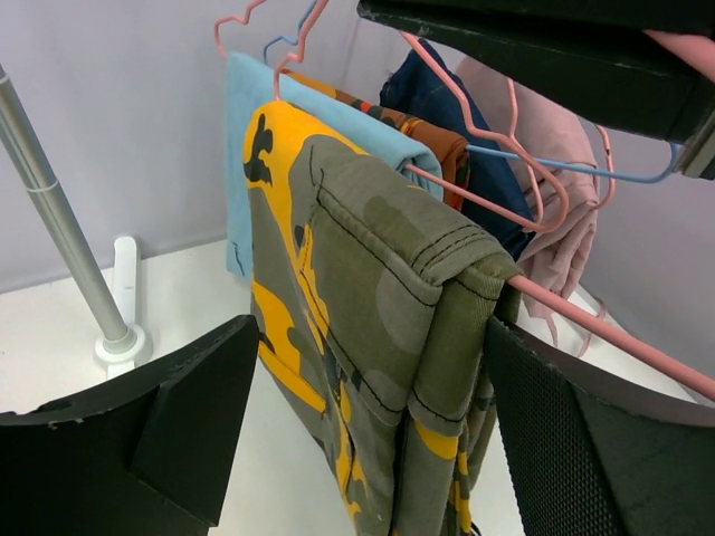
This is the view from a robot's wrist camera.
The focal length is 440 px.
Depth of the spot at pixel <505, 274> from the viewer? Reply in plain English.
136 millimeters from the camera.

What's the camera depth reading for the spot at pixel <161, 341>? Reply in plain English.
Around 542 millimeters.

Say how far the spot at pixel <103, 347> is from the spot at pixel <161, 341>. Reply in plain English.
It's about 64 millimeters.

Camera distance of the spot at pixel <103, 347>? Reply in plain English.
Its depth is about 500 millimeters.

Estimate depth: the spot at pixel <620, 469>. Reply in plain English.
The camera is 65 millimeters from the spot at pixel <620, 469>.

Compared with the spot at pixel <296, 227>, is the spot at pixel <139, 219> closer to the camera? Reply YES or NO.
NO

